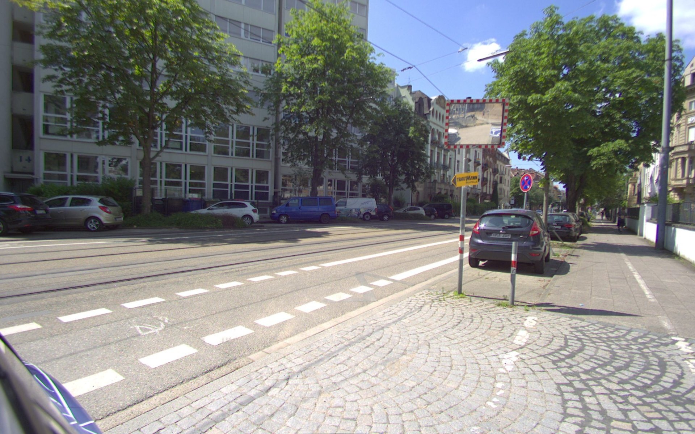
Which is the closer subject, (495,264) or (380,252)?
(495,264)

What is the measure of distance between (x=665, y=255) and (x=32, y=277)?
18.2 m

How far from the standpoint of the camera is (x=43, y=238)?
13311mm

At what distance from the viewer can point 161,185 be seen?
1313 inches

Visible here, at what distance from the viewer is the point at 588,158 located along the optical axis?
2480 centimetres

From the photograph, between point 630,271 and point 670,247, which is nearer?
point 630,271

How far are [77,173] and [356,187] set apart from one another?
2807 centimetres

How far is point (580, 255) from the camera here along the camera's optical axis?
12414 mm

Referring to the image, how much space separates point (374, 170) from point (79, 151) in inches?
947

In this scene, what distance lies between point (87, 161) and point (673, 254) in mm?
35915

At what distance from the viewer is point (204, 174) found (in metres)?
30.3

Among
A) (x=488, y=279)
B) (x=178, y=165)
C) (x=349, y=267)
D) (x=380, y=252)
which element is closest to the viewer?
(x=488, y=279)

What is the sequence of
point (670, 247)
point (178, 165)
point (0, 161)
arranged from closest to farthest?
1. point (670, 247)
2. point (0, 161)
3. point (178, 165)

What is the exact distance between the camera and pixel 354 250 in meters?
12.1

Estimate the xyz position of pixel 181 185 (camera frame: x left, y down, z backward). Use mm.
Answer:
(13118, -2382, -29525)

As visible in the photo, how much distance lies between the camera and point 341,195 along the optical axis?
4292 cm

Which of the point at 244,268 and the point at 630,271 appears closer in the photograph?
the point at 244,268

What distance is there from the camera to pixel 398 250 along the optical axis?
1249cm

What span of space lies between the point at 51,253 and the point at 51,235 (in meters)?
6.53

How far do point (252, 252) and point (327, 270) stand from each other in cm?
349

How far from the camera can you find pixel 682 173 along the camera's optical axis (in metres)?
43.3

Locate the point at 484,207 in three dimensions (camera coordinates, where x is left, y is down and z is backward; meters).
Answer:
(-31.37, -1.91, -79.78)

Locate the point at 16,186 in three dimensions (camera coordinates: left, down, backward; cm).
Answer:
(2159, -190, -2395)
